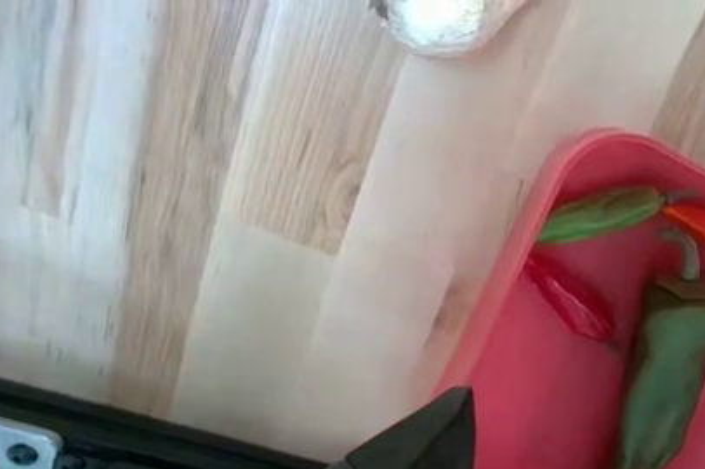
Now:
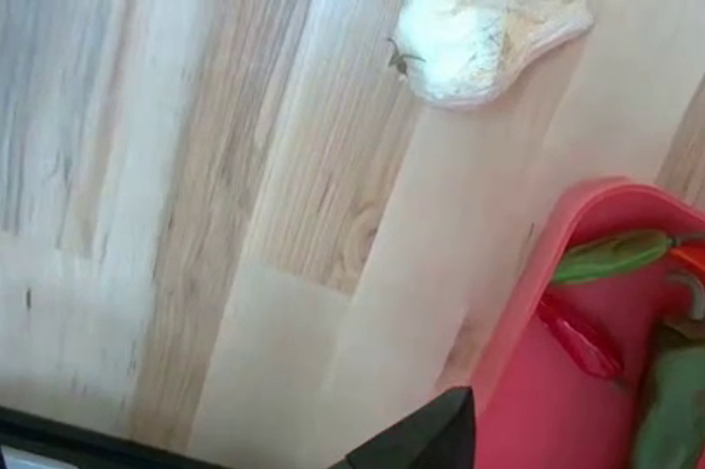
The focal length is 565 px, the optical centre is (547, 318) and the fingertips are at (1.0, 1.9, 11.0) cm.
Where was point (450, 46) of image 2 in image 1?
out of view
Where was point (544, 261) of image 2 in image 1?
[531, 219]
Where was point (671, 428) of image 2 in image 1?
[662, 389]
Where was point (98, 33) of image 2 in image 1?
out of view
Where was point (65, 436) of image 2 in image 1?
[41, 402]
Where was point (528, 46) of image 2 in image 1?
out of view
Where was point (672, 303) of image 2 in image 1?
[665, 261]
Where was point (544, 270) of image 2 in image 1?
[531, 228]
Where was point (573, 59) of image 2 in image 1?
[564, 3]
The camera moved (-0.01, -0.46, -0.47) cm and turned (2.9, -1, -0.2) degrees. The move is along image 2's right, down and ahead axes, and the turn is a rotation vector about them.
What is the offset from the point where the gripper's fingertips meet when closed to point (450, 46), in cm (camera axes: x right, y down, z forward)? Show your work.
Same point in image 1: out of view, so can't triangulate
Estimated depth ≈ 15.9 cm
Right of the camera = (x - centre x) · depth / focal length = (450 - 547) · 15.9 / 565 = -2.7 cm
Down from the camera = (y - centre y) · depth / focal length = (46 - 318) · 15.9 / 565 = -7.7 cm
From the fingertips = (right, down, depth) - fingertips = (-2.7, -7.7, 15.9) - (1.0, 1.9, 11.0) = (-3.7, -9.6, 4.9) cm
Between the fingers? no
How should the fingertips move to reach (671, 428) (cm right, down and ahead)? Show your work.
Same point in image 1: (662, 389)
Lens distortion: small
With the camera's turn undone = (662, 389) rotated by (-2.9, 1, 0.2) degrees = (673, 419)
Disparity in y = 419 - 428 = -9 px, too small to triangulate
Estimated depth ≈ 22.0 cm
Right of the camera = (x - centre x) · depth / focal length = (671 - 547) · 22.0 / 565 = 4.8 cm
Down from the camera = (y - centre y) · depth / focal length = (428 - 318) · 22.0 / 565 = 4.3 cm
From the fingertips = (right, down, depth) - fingertips = (4.8, 4.3, 22.0) - (1.0, 1.9, 11.0) = (3.8, 2.4, 11.0) cm
Between the fingers? no
